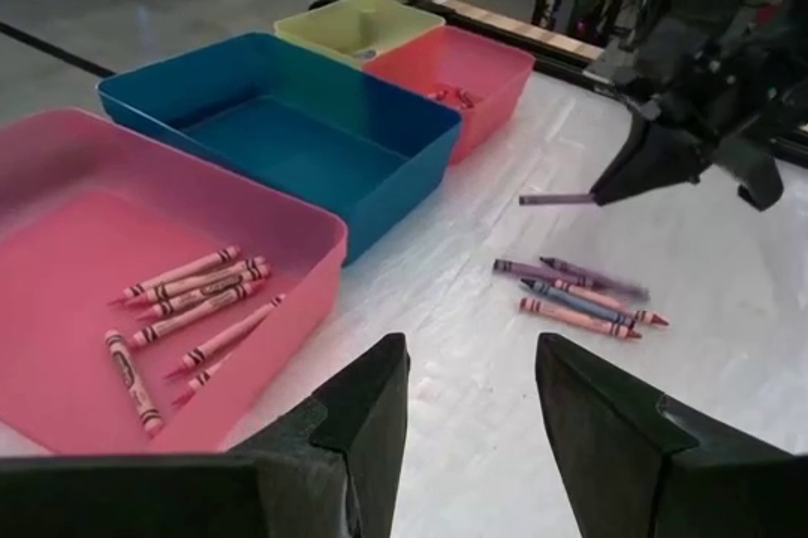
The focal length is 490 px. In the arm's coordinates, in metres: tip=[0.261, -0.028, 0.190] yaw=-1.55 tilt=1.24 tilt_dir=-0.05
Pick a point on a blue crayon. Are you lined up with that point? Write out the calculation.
Blue crayon: at (578, 304)
Where the gripper would land if it went straight down: below the picture
Offset right in the picture ~ 0.139 m
Offset up in the picture ~ 0.206 m
Picture right, in the arm's axes = (cos(yaw), sin(yaw)) = (cos(-1.55), sin(-1.55)) = (0.021, -1.000)
Picture up, in the arm's axes = (-sin(yaw), cos(yaw)) = (1.000, 0.021)
Move = offset right * picture right + offset up * picture up = 0.139 * (0.021, -1.000) + 0.206 * (1.000, 0.021) = (0.209, -0.135) m
New position = tip + move = (0.261, -0.028) + (0.209, -0.135) = (0.470, -0.163) m
Length of the move = sqrt(0.209**2 + (-0.135)**2) = 0.249 m
Lined up (within 0.02 m)? 0.249 >= 0.02, so no
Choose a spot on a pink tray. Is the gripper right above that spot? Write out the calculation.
Pink tray: at (86, 208)
Where the gripper would land if it went straight down: below the picture
Offset right in the picture ~ -0.252 m
Offset up in the picture ~ 0.254 m
Picture right, in the arm's axes = (cos(yaw), sin(yaw)) = (cos(-1.55), sin(-1.55)) = (0.021, -1.000)
Picture up, in the arm's axes = (-sin(yaw), cos(yaw)) = (1.000, 0.021)
Move = offset right * picture right + offset up * picture up = -0.252 * (0.021, -1.000) + 0.254 * (1.000, 0.021) = (0.249, 0.257) m
New position = tip + move = (0.261, -0.028) + (0.249, 0.257) = (0.510, 0.229) m
Length of the move = sqrt(0.249**2 + 0.257**2) = 0.358 m
Lined up (within 0.02 m)? 0.358 >= 0.02, so no
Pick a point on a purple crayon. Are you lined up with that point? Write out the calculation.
Purple crayon: at (608, 283)
Where the gripper would land if it went straight down: below the picture
Offset right in the picture ~ 0.174 m
Offset up in the picture ~ 0.237 m
Picture right, in the arm's axes = (cos(yaw), sin(yaw)) = (cos(-1.55), sin(-1.55)) = (0.021, -1.000)
Picture up, in the arm's axes = (-sin(yaw), cos(yaw)) = (1.000, 0.021)
Move = offset right * picture right + offset up * picture up = 0.174 * (0.021, -1.000) + 0.237 * (1.000, 0.021) = (0.241, -0.169) m
New position = tip + move = (0.261, -0.028) + (0.241, -0.169) = (0.502, -0.197) m
Length of the move = sqrt(0.241**2 + (-0.169)**2) = 0.294 m
Lined up (within 0.02 m)? 0.294 >= 0.02, so no
